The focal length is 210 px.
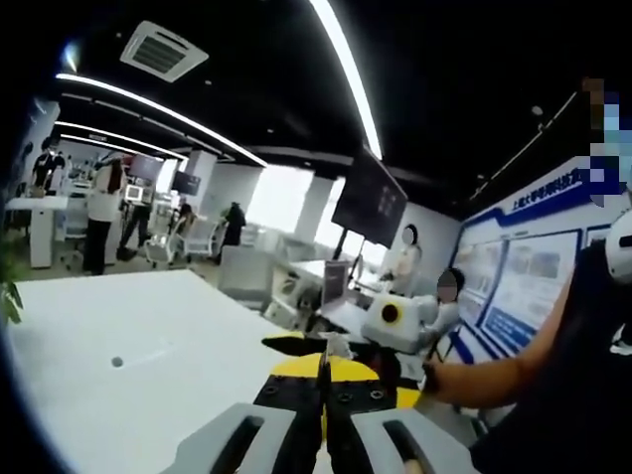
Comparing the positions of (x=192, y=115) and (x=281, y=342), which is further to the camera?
(x=192, y=115)

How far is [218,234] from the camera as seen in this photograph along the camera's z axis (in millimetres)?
3623

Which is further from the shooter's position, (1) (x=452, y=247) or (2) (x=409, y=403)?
(1) (x=452, y=247)

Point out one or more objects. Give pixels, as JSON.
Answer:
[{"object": "bench", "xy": [126, 346]}, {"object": "bag", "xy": [338, 345]}]

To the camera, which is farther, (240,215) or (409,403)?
(240,215)

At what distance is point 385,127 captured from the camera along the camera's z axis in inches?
104.06

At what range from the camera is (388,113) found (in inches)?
90.77

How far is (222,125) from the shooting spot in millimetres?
3867

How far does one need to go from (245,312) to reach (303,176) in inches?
191.63

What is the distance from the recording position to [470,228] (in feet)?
10.660

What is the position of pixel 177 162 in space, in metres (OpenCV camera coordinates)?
(-4.512, -2.539, 5.478)

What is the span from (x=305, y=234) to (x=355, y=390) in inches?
200.52

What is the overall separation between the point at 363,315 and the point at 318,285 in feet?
3.944

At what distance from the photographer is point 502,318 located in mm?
1284

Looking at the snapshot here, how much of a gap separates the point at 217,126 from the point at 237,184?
2187mm

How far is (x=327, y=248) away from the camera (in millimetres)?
4839

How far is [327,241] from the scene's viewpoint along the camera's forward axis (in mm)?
4955

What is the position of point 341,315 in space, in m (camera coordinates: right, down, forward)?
(0.122, 0.381, 0.972)
